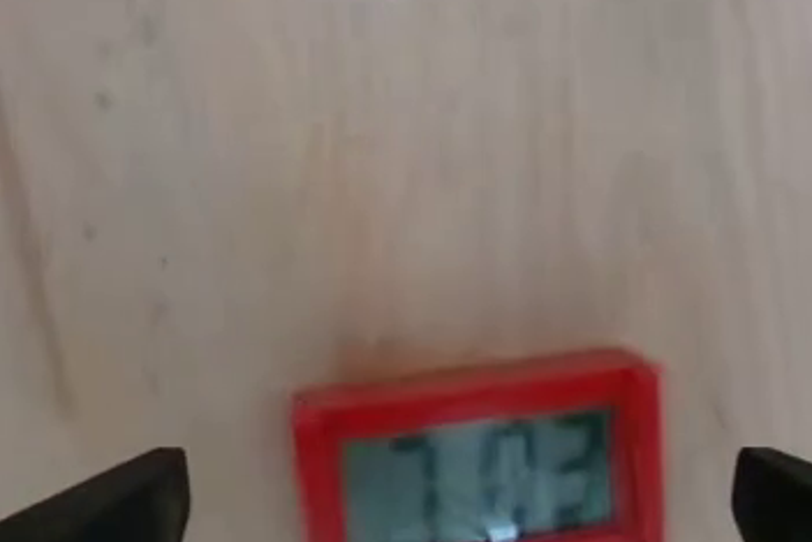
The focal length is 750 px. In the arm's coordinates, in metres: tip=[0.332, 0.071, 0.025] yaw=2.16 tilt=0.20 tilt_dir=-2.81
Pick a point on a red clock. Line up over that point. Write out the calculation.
Red clock: at (480, 499)
Where the gripper would land: (457, 473)
Gap right in the image ≈ 0.004 m
Gap up in the image ≈ -0.005 m
Image right, in the arm's axes = (cos(yaw), sin(yaw)) = (cos(2.16), sin(2.16)) = (-0.556, 0.831)
Image up, in the arm's axes = (-sin(yaw), cos(yaw)) = (-0.831, -0.556)
Move = gap right · image right + gap up · image up = 0.004 · (-0.556, 0.831) + (-0.005) · (-0.831, -0.556) = (0.002, 0.006) m
New position = tip + move = (0.332, 0.071) + (0.002, 0.006) = (0.334, 0.077) m
Length of the move = √(0.002² + 0.006²) = 0.006 m
Lined up already (within 0.02 m)? 0.006 < 0.02, so yes
